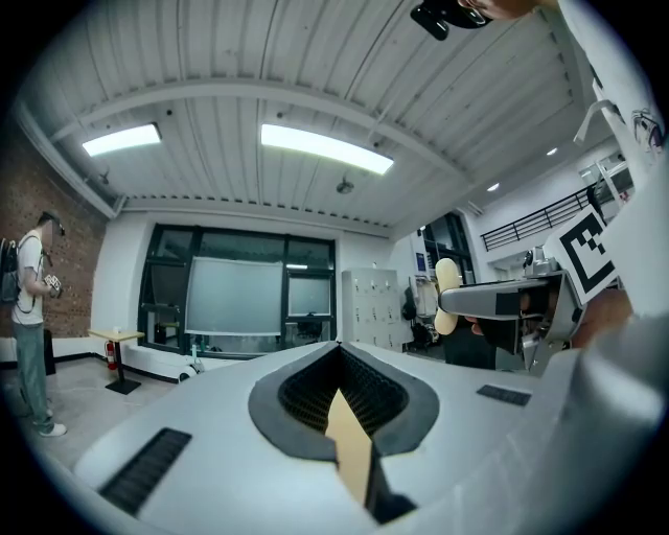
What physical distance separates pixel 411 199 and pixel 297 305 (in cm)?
258.6

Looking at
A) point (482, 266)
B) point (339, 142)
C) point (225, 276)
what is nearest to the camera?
point (339, 142)

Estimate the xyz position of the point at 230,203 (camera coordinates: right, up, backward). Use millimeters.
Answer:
(-1696, 1007, -2150)

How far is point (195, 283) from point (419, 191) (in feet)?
12.470

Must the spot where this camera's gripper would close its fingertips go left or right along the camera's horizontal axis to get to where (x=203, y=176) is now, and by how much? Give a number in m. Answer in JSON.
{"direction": "left", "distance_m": 1.773}

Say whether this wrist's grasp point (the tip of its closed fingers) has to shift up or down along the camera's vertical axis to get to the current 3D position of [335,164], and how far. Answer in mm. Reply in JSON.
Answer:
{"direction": "up", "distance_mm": 1264}

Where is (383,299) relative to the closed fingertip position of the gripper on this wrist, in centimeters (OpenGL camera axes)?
(70.3, -45.9, -222.7)

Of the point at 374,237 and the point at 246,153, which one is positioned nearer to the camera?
the point at 246,153

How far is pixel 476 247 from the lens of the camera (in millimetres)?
5218

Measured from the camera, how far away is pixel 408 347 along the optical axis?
2.777 metres

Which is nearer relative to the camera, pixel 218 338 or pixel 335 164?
pixel 335 164

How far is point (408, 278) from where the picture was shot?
10.621 feet

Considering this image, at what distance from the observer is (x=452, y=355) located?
3.335ft

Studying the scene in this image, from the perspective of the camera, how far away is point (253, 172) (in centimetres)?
169.8

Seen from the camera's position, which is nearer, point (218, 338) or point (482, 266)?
point (218, 338)

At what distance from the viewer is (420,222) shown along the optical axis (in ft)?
8.362

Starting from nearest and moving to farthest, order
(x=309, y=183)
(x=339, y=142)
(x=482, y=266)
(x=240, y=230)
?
(x=339, y=142), (x=309, y=183), (x=240, y=230), (x=482, y=266)

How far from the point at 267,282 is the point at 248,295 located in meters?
0.369

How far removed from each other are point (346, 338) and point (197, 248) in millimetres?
2878

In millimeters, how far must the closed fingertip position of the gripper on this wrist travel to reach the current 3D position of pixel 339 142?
1406

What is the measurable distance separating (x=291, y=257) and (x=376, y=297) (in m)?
1.629

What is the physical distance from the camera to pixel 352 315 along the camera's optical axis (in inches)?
83.59

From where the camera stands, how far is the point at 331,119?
113.8 cm

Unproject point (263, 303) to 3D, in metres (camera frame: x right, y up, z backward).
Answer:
(-1.182, -0.611, -2.398)

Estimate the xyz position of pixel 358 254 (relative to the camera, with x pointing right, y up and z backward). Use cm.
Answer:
(40.0, 21.9, -292.7)

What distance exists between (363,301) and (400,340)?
934 millimetres

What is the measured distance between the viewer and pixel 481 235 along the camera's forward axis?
5.668 m
